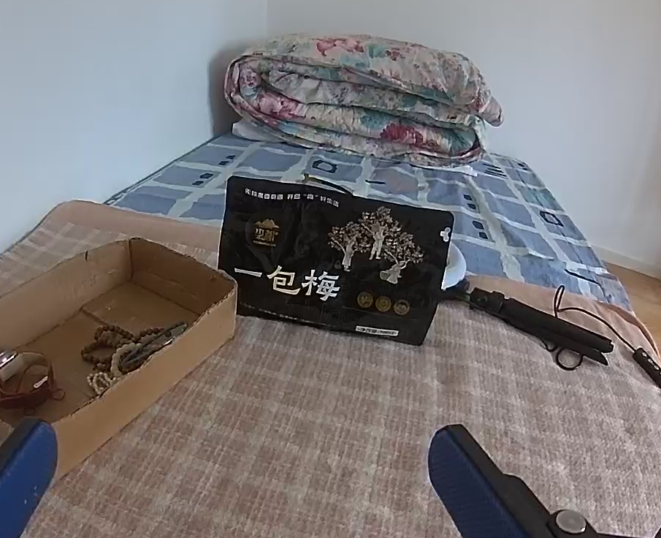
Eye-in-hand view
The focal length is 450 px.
Depth-wise, how much farther is point <402, 175> than the cardboard tray at <161, 360>? [inches] Digits only.

30.2

Does point <594, 265> lie beyond 20in of the camera? Yes or no?

Yes.

closest to cam between point <261, 355> and point <401, 105>?

point <261, 355>

Please tell me the depth of point <302, 488> as seen from the camera. [inches] Digits only.

12.3

